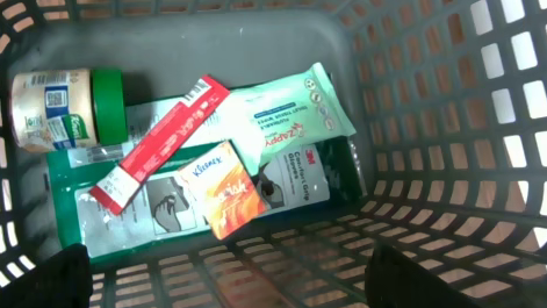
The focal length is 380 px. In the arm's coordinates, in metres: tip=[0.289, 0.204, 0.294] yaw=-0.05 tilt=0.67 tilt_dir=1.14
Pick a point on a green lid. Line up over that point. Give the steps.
Green lid: at (105, 77)
Where the gripper would land: (145, 210)
Error right in the picture ≈ -0.039 m
Error up in the picture ≈ 0.108 m
Picture right, in the arm's axes = (cos(yaw), sin(yaw)) = (cos(-0.05), sin(-0.05)) = (0.999, -0.050)
Picture up, in the arm's axes = (-sin(yaw), cos(yaw)) = (0.050, 0.999)
Move = error right * picture right + error up * picture up = -0.039 * (0.999, -0.050) + 0.108 * (0.050, 0.999) = (-0.034, 0.110) m
Target = tip + move = (0.289, 0.204) + (-0.034, 0.110) = (0.255, 0.314) m
Distance to move = sqrt((-0.034)^2 + 0.110^2) = 0.115 m
Already lined up (within 0.02 m)? 0.115 >= 0.02, so no
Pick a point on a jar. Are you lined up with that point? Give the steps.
Jar: at (66, 102)
Where the gripper would land: (145, 210)
Error right in the picture ≈ -0.066 m
Error up in the picture ≈ 0.084 m
Picture right, in the arm's axes = (cos(yaw), sin(yaw)) = (cos(-0.05), sin(-0.05)) = (0.999, -0.050)
Picture up, in the arm's axes = (-sin(yaw), cos(yaw)) = (0.050, 0.999)
Move = error right * picture right + error up * picture up = -0.066 * (0.999, -0.050) + 0.084 * (0.050, 0.999) = (-0.062, 0.087) m
Target = tip + move = (0.289, 0.204) + (-0.062, 0.087) = (0.227, 0.291) m
Distance to move = sqrt((-0.062)^2 + 0.087^2) = 0.107 m
Lined up (within 0.02 m)? 0.107 >= 0.02, so no
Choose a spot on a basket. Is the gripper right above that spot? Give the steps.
Basket: at (438, 9)
Where the gripper would land: (145, 210)
Error right in the picture ≈ 0.229 m
Error up in the picture ≈ 0.172 m
Picture right, in the arm's axes = (cos(yaw), sin(yaw)) = (cos(-0.05), sin(-0.05)) = (0.999, -0.050)
Picture up, in the arm's axes = (-sin(yaw), cos(yaw)) = (0.050, 0.999)
Move = error right * picture right + error up * picture up = 0.229 * (0.999, -0.050) + 0.172 * (0.050, 0.999) = (0.237, 0.160) m
Target = tip + move = (0.289, 0.204) + (0.237, 0.160) = (0.526, 0.364) m
Distance to move = sqrt(0.237^2 + 0.160^2) = 0.286 m
Lined up (within 0.02 m)? 0.286 >= 0.02, so no
